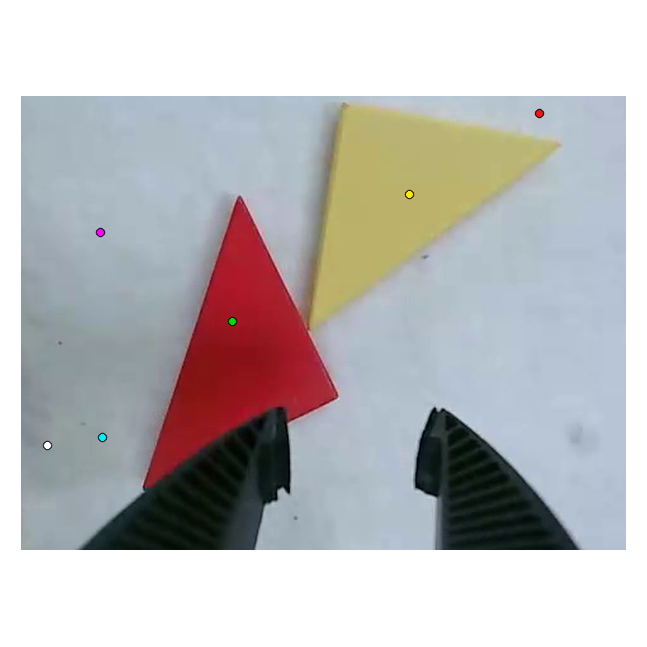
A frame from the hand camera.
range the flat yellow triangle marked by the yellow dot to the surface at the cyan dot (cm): 12.4
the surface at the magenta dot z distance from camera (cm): 17.9
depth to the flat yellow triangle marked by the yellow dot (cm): 17.5
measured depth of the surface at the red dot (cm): 18.1
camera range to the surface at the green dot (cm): 17.6
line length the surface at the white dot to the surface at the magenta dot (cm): 7.0
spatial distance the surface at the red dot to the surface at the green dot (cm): 11.5
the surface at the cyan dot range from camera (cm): 18.4
